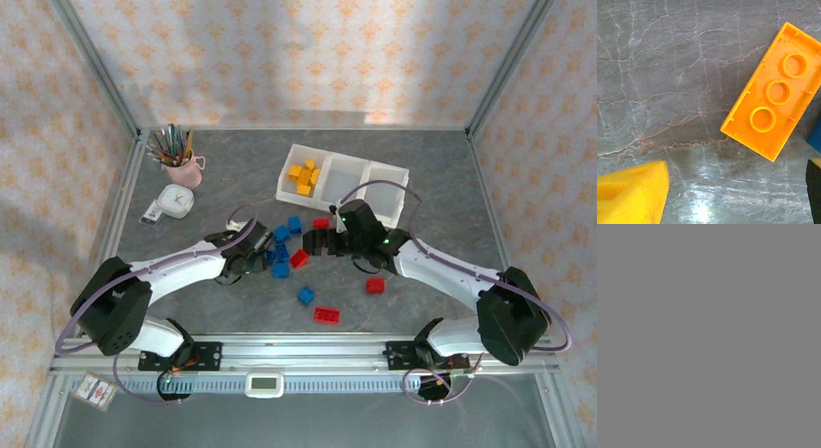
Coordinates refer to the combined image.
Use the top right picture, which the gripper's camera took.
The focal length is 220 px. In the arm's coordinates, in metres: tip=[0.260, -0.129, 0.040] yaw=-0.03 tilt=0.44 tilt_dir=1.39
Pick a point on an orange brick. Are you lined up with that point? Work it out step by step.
Orange brick: at (780, 91)
Spot straight below the gripper: (732, 149)
Error right in the picture ~ 0.025 m
Error up in the picture ~ 0.033 m
Picture right, in the arm's axes = (cos(yaw), sin(yaw)) = (cos(-0.03), sin(-0.03)) = (1.000, -0.030)
Picture up, in the arm's axes = (-sin(yaw), cos(yaw)) = (0.030, 1.000)
Move = error right * picture right + error up * picture up = 0.025 * (1.000, -0.030) + 0.033 * (0.030, 1.000) = (0.026, 0.032) m
Goal = tip + move = (0.260, -0.129) + (0.026, 0.032) = (0.286, -0.097) m
Distance to move = sqrt(0.026**2 + 0.032**2) = 0.041 m
Lined up (within 0.02 m)? 0.041 >= 0.02, so no
